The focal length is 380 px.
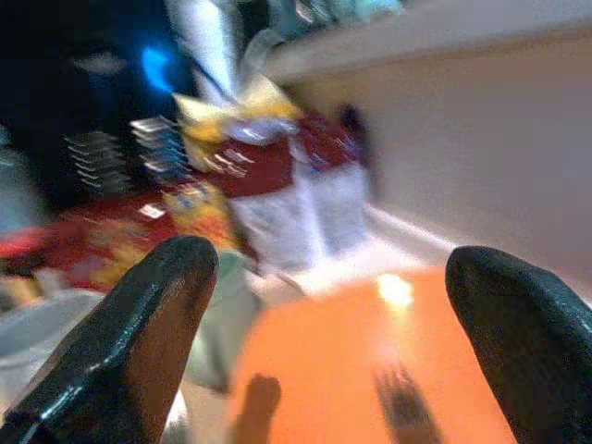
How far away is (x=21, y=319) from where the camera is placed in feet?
0.941

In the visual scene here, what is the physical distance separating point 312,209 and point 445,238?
0.446 ft

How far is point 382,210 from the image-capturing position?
16.82 inches

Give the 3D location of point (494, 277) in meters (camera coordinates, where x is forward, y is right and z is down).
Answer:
(0.079, 0.041, 0.012)

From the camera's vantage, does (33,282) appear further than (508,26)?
Yes

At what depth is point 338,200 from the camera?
0.411m

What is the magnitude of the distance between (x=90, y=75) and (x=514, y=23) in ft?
1.535

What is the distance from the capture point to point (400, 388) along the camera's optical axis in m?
0.230

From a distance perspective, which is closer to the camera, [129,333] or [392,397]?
[129,333]

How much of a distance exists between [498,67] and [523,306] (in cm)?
21.9

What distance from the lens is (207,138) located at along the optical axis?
0.420 m

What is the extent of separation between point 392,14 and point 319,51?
130 millimetres

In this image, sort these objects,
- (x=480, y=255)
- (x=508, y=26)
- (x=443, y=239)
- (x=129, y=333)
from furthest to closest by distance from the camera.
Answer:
(x=443, y=239) > (x=508, y=26) > (x=480, y=255) > (x=129, y=333)

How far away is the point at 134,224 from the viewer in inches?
14.29

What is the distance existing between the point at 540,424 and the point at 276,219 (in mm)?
333

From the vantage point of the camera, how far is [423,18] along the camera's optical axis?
23.7 centimetres

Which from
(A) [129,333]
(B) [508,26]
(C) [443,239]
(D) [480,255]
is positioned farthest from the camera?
(C) [443,239]

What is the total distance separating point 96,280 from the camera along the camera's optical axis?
361 mm

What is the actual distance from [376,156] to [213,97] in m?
0.273

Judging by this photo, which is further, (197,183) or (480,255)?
(197,183)

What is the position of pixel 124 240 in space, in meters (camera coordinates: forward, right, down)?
(0.362, -0.168, 0.017)

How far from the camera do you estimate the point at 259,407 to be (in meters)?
0.199

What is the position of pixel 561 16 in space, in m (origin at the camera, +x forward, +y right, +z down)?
(0.164, 0.115, -0.090)
